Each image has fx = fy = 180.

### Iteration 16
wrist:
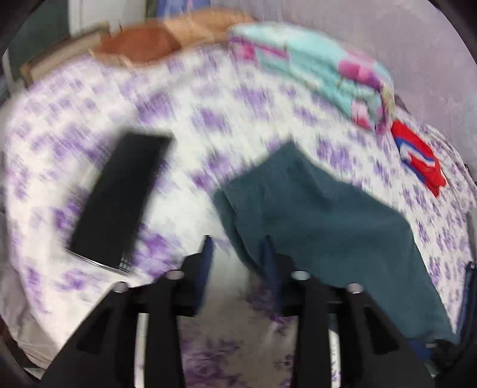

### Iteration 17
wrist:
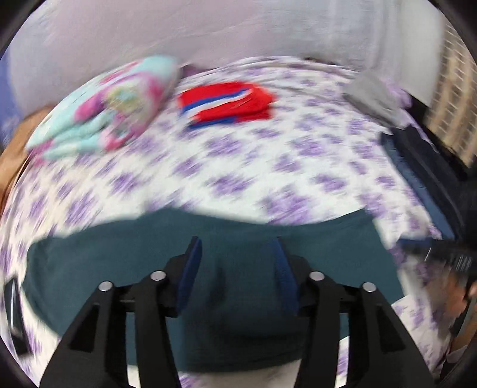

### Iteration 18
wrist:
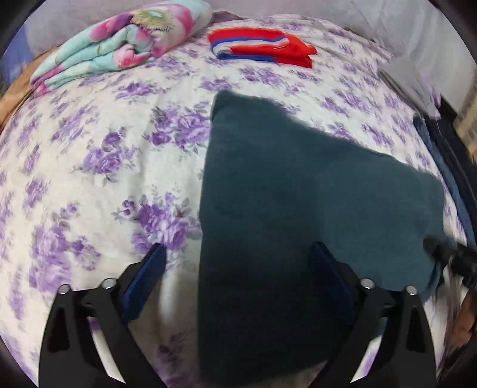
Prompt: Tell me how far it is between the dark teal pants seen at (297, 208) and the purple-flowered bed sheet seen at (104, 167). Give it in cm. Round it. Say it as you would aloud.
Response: Fourteen centimetres.

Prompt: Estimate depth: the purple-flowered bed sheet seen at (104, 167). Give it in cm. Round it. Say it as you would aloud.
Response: Eleven centimetres.

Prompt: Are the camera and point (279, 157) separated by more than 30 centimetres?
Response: Nope.

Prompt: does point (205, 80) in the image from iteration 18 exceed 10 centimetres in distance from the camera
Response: Yep.

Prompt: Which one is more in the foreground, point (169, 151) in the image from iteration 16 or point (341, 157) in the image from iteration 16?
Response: Point (169, 151) in the image from iteration 16.

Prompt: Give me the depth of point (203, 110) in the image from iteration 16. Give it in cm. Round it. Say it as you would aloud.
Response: Twenty-two centimetres.

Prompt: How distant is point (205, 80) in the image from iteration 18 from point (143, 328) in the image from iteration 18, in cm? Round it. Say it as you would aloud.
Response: Twenty-six centimetres.

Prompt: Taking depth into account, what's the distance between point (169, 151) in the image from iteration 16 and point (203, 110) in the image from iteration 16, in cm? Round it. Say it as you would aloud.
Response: Eight centimetres.

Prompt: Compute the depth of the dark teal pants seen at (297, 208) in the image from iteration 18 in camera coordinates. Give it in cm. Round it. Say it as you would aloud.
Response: Eleven centimetres.

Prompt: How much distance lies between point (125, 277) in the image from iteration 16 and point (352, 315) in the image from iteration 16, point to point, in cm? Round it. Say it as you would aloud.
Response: Fifteen centimetres.

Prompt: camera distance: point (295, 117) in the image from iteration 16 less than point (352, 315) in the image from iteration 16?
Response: Nope.

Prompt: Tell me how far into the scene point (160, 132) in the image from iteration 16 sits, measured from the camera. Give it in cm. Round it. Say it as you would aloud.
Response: Nineteen centimetres.

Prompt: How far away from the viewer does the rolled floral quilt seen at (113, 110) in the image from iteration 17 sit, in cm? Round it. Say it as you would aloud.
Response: Twenty-six centimetres.

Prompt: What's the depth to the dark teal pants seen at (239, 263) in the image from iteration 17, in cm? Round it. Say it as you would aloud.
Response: Seventeen centimetres.

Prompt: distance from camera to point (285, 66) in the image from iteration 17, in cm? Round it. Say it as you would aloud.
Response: Forty-nine centimetres.

